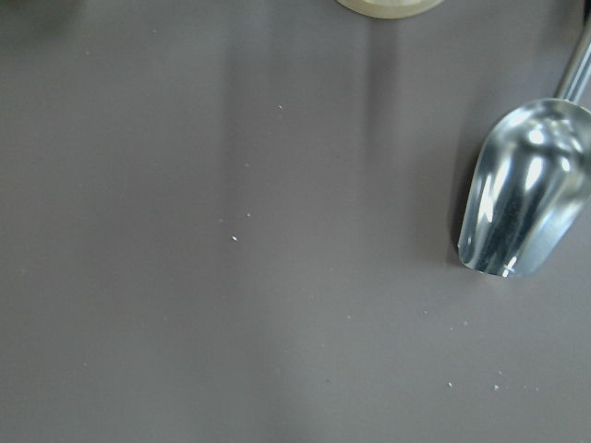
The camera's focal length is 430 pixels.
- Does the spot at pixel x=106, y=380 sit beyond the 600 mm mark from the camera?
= no
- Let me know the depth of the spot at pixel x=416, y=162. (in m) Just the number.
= 0.366
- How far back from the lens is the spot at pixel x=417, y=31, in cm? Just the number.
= 36.4
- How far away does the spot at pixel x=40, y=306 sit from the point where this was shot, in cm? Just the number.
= 35.9
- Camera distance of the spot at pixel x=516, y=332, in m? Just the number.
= 0.370
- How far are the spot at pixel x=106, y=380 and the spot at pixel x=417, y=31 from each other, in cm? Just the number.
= 39.7
